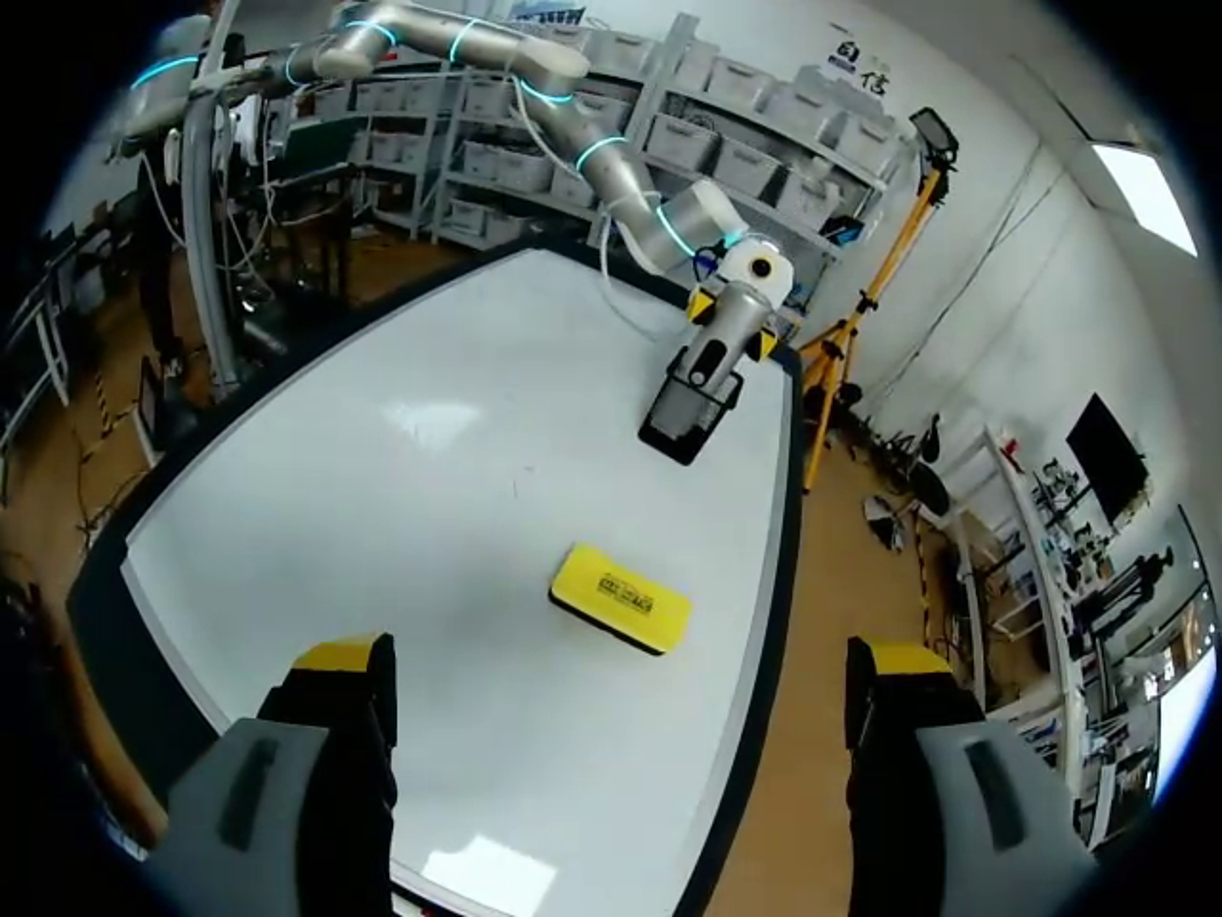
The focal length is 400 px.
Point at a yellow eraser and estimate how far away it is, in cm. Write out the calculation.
Pixel: (621, 598)
Edge pixels: (560, 567), (683, 634)
Apparent size = sqrt((683 - 560)**2 + (634 - 567)**2) = 140 px
True size ~ 11.1 cm
Depth = focal length * true size / apparent size = 400 * 11.1 / 140 = 31.7 cm
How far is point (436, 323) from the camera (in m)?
0.486
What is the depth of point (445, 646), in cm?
25.5
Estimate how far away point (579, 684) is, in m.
0.269
